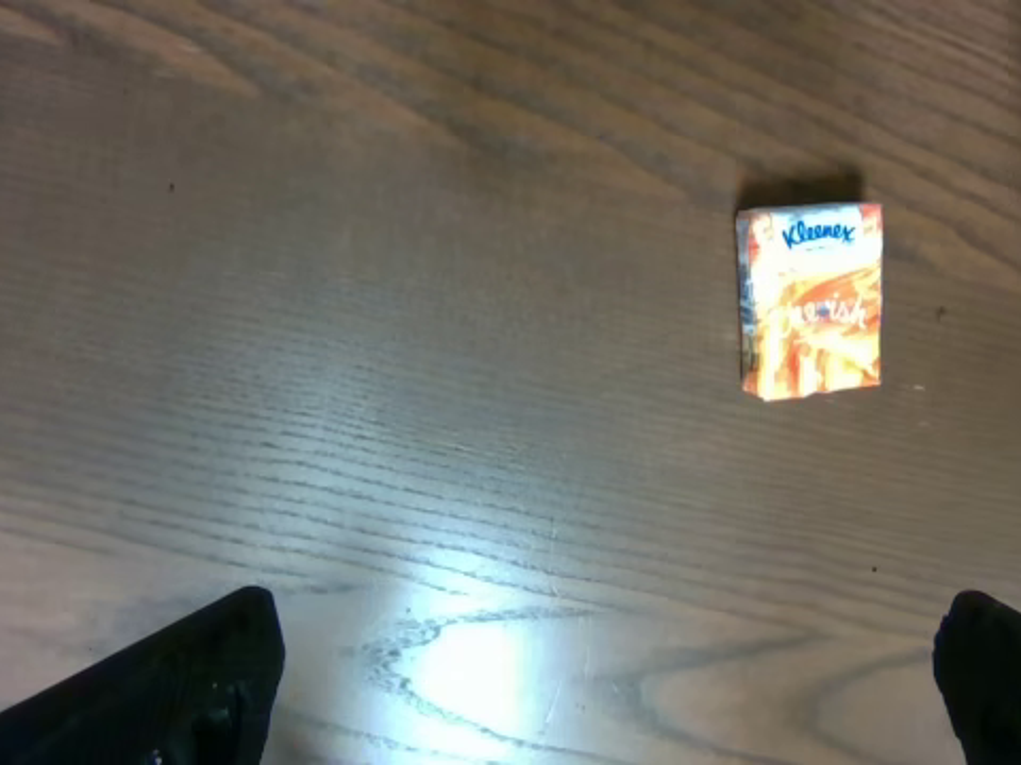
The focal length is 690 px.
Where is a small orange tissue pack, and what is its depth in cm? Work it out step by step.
Pixel: (809, 247)
Edge pixels: (808, 207), (816, 392)
Span in the image = sqrt((816 - 808)**2 + (392 - 207)**2) = 185 px
Actual span ~ 7.2 cm
Depth = focal length * actual span / span in the image = 690 * 7.2 / 185 = 26.9 cm
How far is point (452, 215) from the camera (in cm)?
26.1
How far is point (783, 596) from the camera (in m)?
0.329
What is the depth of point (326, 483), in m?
0.273
